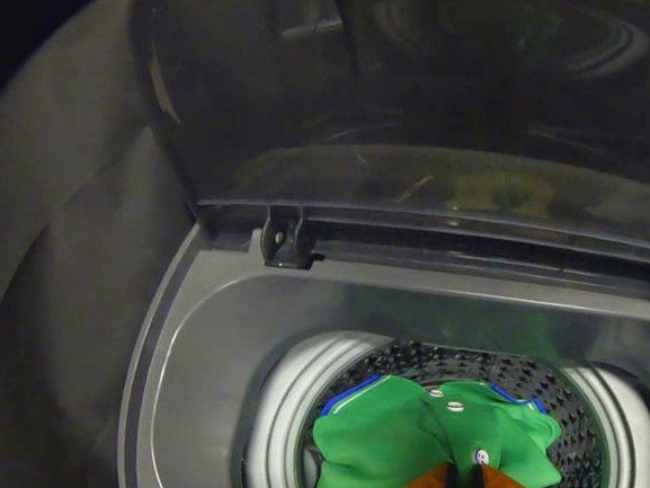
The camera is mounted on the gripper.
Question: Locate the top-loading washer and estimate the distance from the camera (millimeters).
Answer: (195, 391), 195 mm

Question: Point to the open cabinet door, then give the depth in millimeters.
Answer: This photo doesn't show any open cabinet door.

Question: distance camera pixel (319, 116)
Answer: The camera is 153 mm from pixel (319, 116).

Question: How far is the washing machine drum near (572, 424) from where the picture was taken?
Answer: Around 158 mm.

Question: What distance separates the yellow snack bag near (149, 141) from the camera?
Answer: I can't find the yellow snack bag in this picture.

